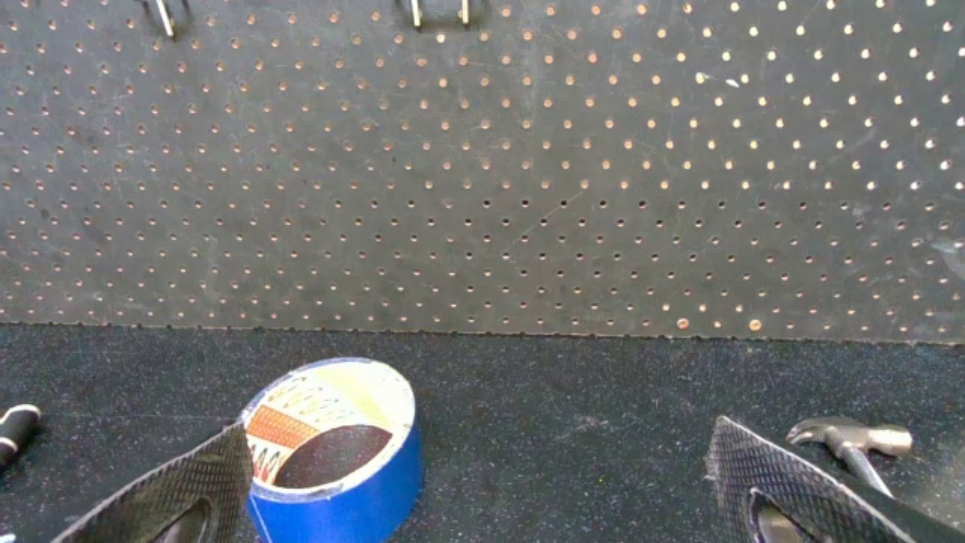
Suppose the image is rotated so its right edge becomes the top edge. Would the hammer at 849,438 be above or below the tape roll at 329,420?
Answer: above
If x-coordinates increased from the right edge toward the left edge, would the tape roll at 329,420 have a lower x-coordinate than the hammer at 849,438?
Answer: no
Which half, bottom or top, does the pegboard at 658,166 occupy after the frame is given a three-quarter turn clockwise?
Answer: top
